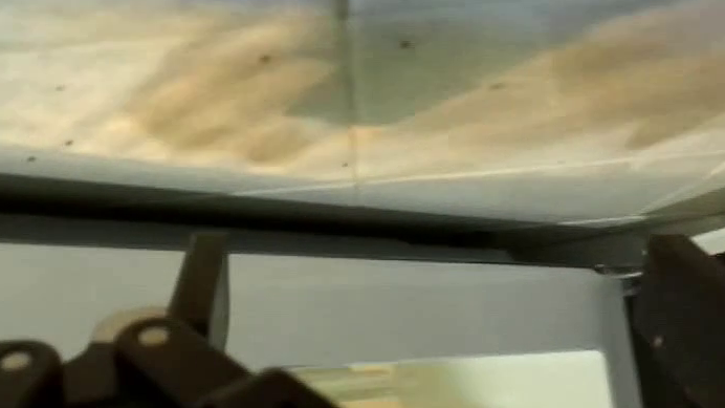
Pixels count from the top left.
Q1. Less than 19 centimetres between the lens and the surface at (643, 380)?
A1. no

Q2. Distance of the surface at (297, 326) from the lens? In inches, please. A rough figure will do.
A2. 9 inches

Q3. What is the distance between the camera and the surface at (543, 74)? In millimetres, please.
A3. 142 millimetres

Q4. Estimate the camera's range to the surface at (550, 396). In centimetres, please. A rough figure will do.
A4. 33 centimetres

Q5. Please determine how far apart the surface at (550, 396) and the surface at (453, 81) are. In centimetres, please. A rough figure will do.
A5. 23 centimetres

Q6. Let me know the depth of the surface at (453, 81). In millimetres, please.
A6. 140 millimetres

